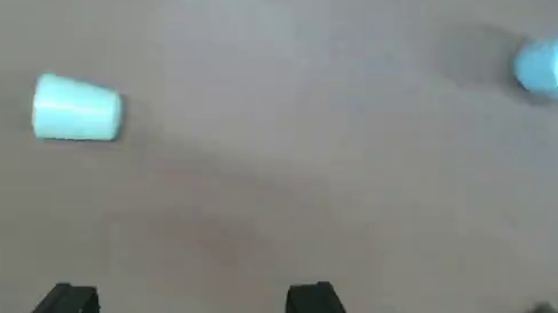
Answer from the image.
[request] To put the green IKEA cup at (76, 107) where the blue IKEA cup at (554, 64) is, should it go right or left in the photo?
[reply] right
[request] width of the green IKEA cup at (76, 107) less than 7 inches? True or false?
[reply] true
